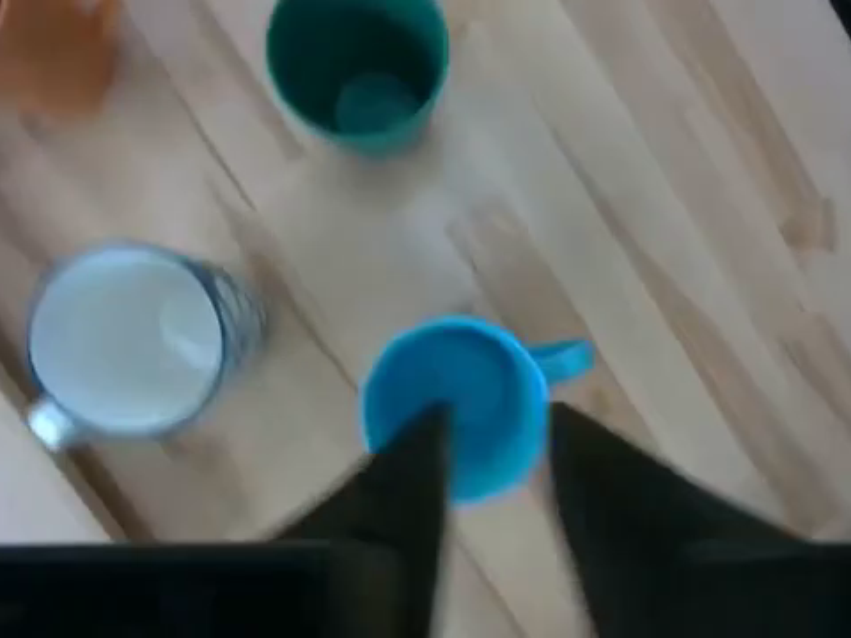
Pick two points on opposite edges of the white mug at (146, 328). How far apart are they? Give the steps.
Actual span ~ 8.2 cm
Edges: (146, 245), (146, 435)
Span in pixels = 435 - 245 = 190 px
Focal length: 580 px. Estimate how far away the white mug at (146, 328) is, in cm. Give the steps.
Depth = focal length * actual span / span in pixels = 580 * 8.2 / 190 = 25.0 cm
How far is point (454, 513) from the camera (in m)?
0.366
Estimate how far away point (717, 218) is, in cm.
35.6
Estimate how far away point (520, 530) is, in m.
0.368
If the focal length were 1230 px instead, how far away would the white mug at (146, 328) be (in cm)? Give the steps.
Depth = focal length * actual span / span in pixels = 1230 * 8.2 / 190 = 53.1 cm
